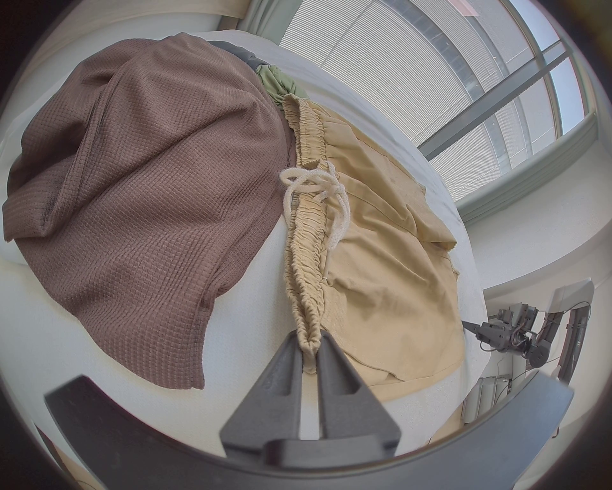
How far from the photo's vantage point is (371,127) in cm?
43.9

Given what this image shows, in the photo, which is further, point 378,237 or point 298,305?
point 378,237

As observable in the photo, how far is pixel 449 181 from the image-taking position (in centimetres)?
121.6

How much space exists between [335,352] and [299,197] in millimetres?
127

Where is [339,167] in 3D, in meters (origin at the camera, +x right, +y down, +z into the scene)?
(0.039, -0.090, 0.178)

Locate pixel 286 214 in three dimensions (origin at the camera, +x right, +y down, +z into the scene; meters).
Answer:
(-0.018, -0.029, 0.149)

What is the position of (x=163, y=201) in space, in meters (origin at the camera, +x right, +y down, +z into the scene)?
(-0.085, -0.027, 0.078)

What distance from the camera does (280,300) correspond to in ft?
0.39

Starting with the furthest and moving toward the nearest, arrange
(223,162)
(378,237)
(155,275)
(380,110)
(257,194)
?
1. (380,110)
2. (378,237)
3. (257,194)
4. (223,162)
5. (155,275)

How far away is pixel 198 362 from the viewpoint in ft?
0.20

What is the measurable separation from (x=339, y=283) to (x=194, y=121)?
0.536 feet

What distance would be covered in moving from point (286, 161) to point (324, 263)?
11.5 cm

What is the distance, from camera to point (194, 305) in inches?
2.52

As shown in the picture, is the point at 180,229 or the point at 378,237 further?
the point at 378,237

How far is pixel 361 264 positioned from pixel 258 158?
5.31 inches

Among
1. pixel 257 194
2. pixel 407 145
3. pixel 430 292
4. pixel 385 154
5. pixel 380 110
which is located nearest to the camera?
pixel 257 194

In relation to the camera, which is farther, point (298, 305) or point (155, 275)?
point (298, 305)

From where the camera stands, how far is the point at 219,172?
10.4 cm

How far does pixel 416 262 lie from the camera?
204 mm

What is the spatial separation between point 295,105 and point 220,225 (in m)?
0.21

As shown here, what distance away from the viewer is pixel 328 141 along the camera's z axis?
17.3cm

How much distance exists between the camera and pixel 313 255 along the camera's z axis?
4.85 inches

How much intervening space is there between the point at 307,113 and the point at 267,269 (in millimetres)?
193
